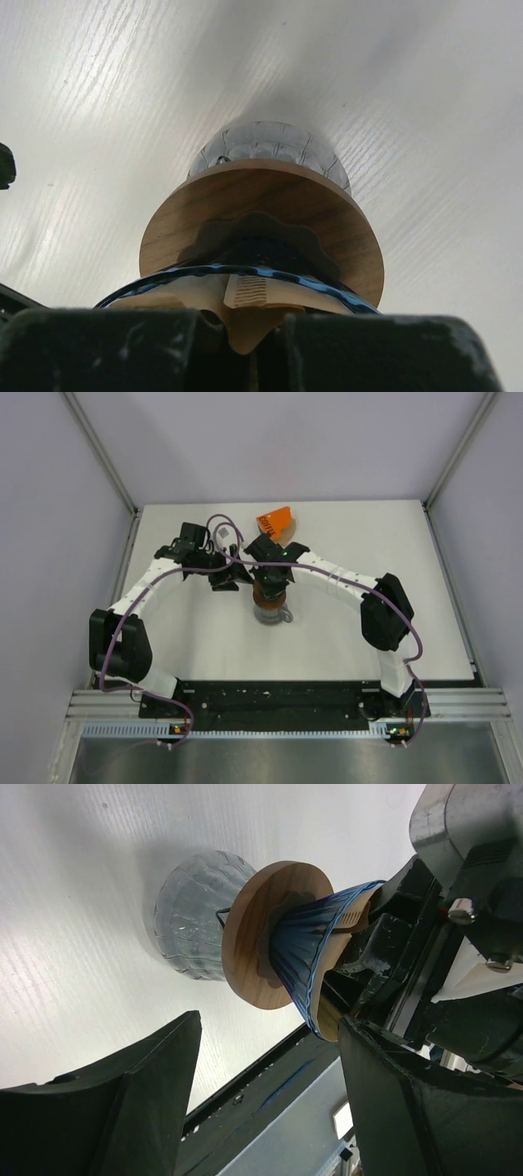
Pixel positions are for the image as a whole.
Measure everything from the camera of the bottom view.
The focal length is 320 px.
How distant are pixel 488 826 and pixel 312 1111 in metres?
0.618

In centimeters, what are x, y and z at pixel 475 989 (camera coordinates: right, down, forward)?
(6.9, 0.3, 10.4)

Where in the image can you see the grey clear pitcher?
[188,915]

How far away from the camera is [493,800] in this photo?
0.063 m

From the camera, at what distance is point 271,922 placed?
0.191m

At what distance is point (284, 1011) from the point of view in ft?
1.417

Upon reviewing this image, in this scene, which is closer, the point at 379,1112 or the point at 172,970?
the point at 379,1112

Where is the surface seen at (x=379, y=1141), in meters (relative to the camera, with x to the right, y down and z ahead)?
(0.033, 0.047, 0.092)

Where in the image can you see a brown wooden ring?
(251, 939)

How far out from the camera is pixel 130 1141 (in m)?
0.076

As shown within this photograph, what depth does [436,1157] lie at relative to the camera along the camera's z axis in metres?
0.065

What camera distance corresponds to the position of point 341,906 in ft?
0.493

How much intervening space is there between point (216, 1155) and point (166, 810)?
1.349 feet

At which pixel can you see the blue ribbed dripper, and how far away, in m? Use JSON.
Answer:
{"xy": [304, 948], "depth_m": 0.160}

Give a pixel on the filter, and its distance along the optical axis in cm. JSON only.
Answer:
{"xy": [328, 1022], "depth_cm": 17.7}

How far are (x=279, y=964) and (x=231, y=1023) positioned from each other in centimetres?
19.5

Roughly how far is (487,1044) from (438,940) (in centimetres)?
5.3

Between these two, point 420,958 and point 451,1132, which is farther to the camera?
point 420,958

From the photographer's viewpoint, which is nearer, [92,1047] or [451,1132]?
[451,1132]

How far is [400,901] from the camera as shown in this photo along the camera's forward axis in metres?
0.124

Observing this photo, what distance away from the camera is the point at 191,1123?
1.246 feet
